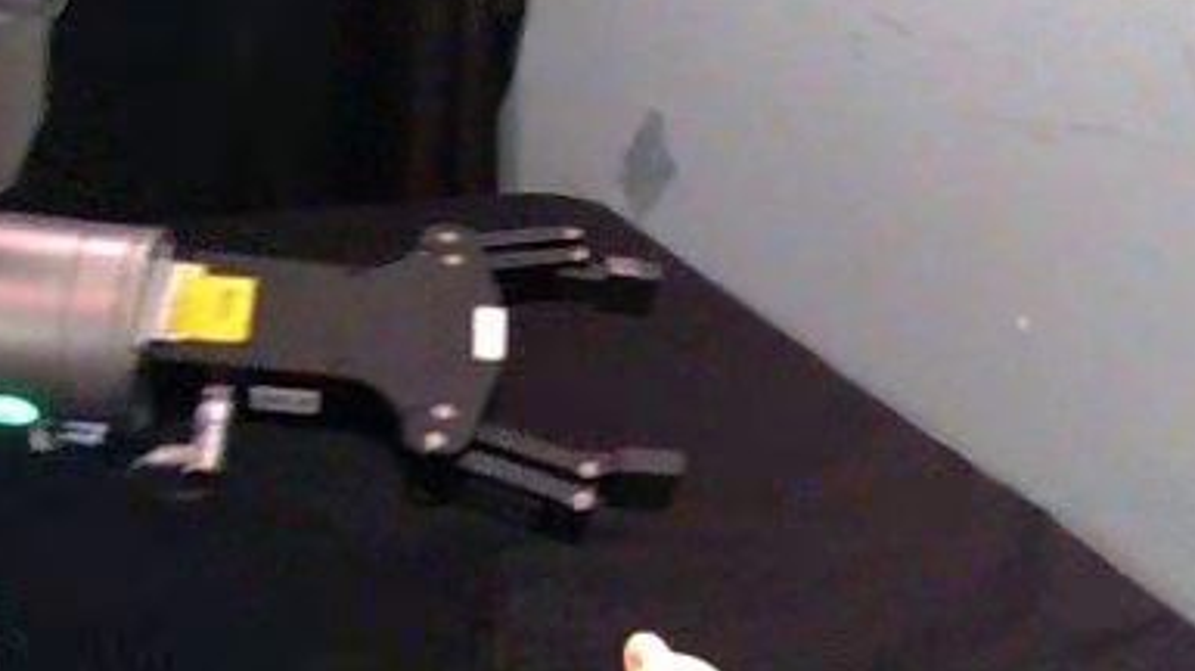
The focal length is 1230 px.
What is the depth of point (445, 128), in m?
0.973
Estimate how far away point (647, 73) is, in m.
0.806
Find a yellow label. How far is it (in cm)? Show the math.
Position in the image: (212, 305)
Edges: (173, 300), (252, 314)
Size in the image = sqrt((252 - 173)^2 + (314 - 300)^2) = 80 px
Actual size: about 2.2 cm
Depth = focal length * actual size / size in the image = 1230 * 2.2 / 80 = 33.8 cm
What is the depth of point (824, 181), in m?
0.659
